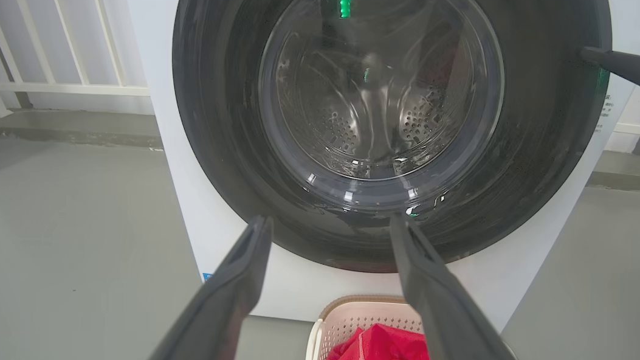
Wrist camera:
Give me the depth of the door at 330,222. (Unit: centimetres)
Maybe 42.7 centimetres.
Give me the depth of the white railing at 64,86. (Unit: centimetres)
Maybe 126.8 centimetres.
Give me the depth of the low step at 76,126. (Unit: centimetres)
Maybe 132.8 centimetres.
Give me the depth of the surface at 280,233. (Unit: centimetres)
Maybe 43.9 centimetres.
